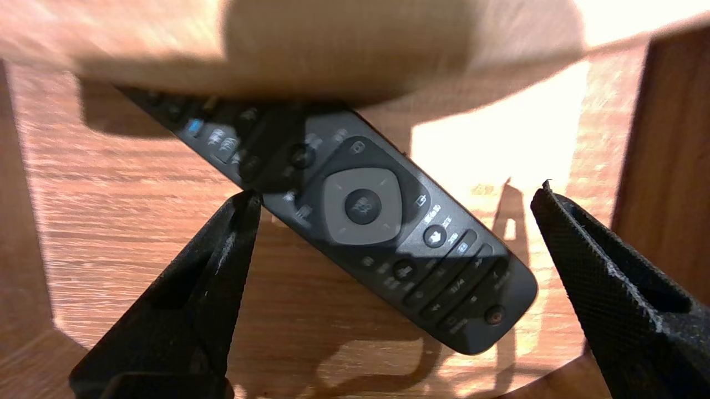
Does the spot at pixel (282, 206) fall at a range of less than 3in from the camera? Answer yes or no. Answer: No.
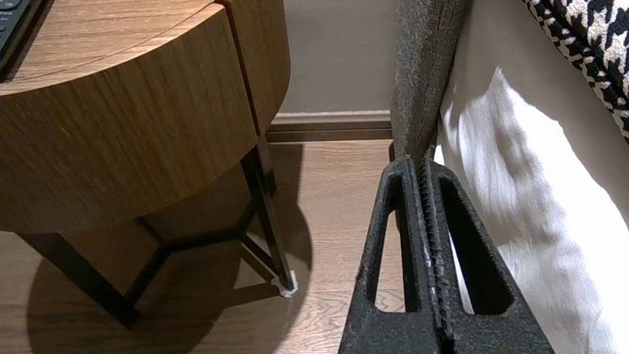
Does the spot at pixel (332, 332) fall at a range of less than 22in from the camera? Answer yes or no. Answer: No.
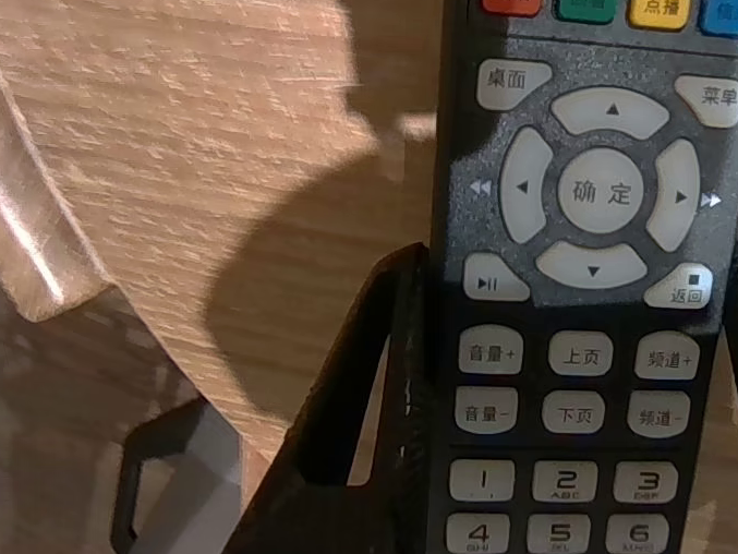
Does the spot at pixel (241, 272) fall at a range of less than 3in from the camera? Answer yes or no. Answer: No.
